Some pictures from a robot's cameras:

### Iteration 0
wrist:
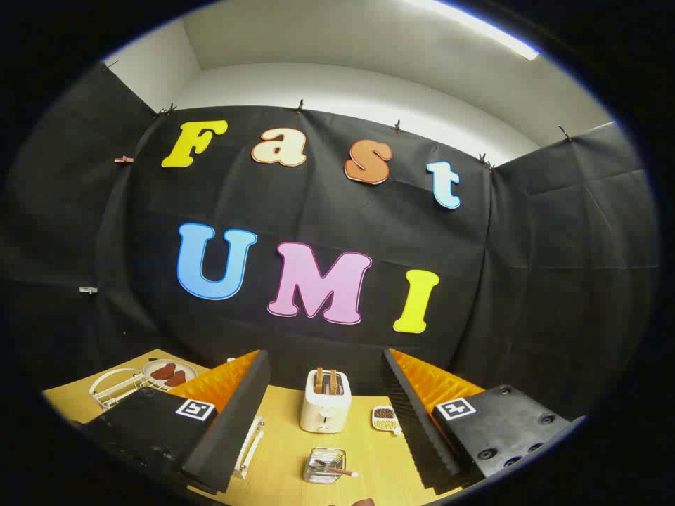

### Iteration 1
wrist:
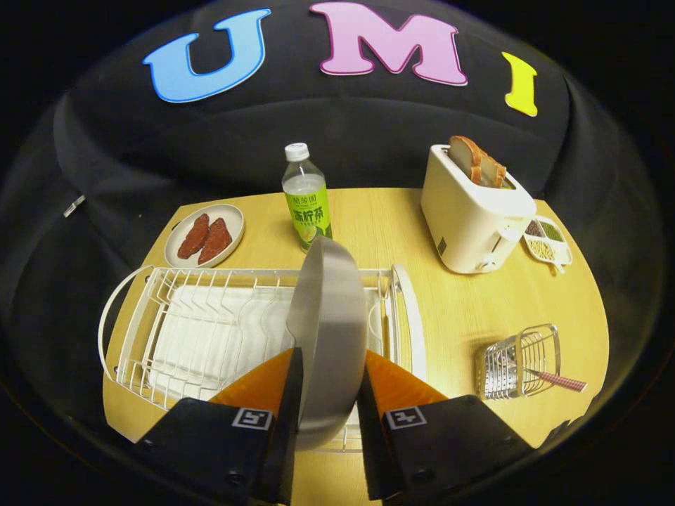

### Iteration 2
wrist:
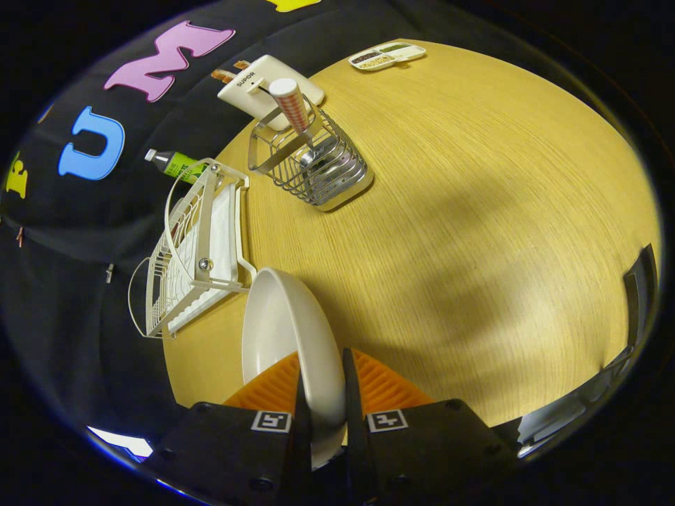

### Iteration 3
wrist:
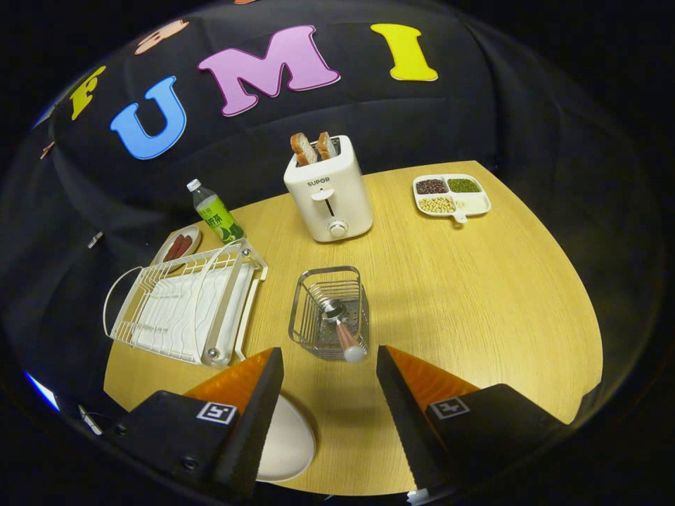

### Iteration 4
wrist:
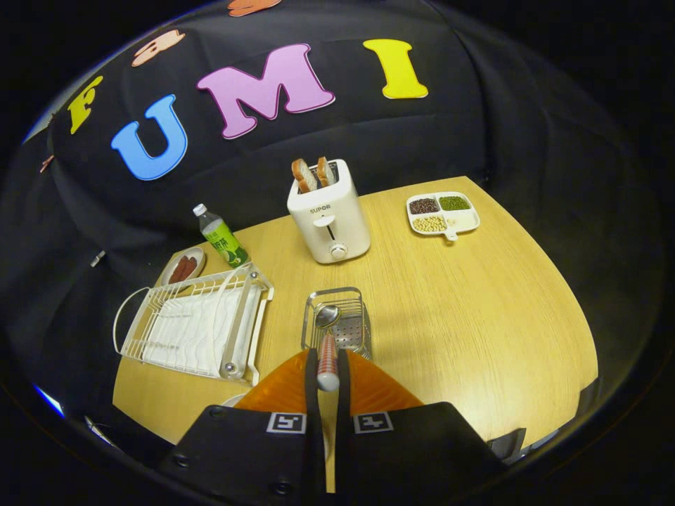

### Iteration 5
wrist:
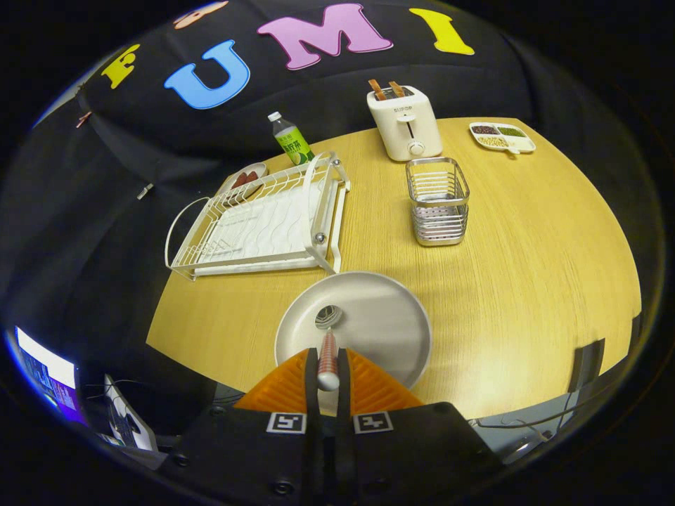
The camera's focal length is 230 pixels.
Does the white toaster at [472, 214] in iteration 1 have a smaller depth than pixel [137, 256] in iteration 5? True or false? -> true
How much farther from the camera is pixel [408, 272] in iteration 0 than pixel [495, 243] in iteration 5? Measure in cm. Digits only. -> 60.7
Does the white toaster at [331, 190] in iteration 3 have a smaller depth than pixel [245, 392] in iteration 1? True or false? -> false
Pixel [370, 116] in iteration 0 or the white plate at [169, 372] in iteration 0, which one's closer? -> white plate at [169, 372] in iteration 0
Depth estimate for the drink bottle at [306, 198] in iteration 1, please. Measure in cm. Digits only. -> 29.6
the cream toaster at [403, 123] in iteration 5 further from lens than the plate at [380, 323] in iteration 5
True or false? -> true
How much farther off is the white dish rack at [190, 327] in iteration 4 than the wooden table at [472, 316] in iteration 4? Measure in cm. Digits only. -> 14.0
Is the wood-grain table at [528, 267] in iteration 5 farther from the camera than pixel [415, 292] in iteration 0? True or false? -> false
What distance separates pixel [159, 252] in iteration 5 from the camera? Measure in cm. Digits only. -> 81.4
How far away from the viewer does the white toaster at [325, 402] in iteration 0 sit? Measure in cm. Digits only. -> 44.1
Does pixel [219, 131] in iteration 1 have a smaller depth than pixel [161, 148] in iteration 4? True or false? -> true
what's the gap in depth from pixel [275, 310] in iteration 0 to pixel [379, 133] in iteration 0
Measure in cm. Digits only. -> 14.5
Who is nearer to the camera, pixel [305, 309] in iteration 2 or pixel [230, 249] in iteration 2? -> pixel [305, 309] in iteration 2
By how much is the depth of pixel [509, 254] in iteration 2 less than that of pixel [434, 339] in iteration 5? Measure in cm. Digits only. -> 10.5
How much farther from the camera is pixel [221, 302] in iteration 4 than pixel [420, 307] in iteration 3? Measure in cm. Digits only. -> 17.0
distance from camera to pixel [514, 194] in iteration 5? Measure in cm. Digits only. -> 28.8
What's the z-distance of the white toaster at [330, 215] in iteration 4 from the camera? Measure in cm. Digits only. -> 37.8
